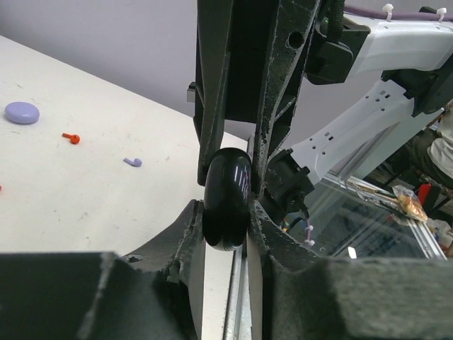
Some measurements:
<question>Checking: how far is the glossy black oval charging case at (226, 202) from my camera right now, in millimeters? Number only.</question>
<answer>114</answer>
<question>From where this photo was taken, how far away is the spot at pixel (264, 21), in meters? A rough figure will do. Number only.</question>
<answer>0.16</answer>
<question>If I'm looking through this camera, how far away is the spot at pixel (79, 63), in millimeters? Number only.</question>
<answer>724</answer>
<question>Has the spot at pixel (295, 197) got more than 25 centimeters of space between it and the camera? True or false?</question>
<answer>True</answer>
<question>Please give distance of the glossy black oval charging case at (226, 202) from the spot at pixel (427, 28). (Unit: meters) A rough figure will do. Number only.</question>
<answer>0.37</answer>
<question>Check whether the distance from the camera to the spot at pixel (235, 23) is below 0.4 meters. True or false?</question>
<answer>True</answer>
